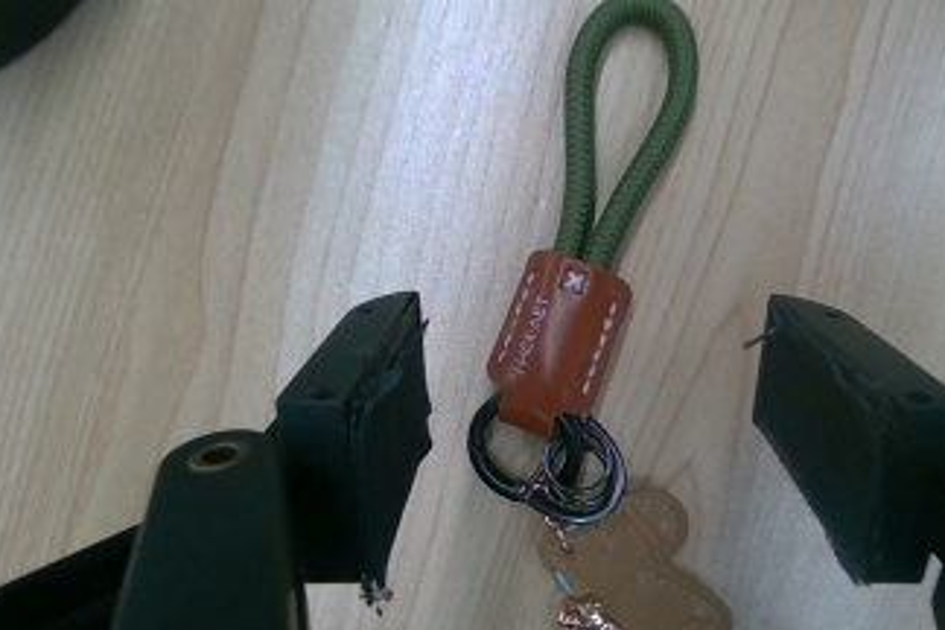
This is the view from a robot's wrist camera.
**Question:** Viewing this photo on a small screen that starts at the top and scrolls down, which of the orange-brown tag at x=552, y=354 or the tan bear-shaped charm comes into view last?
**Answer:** The tan bear-shaped charm.

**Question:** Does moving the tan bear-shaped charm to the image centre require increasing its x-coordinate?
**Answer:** No.

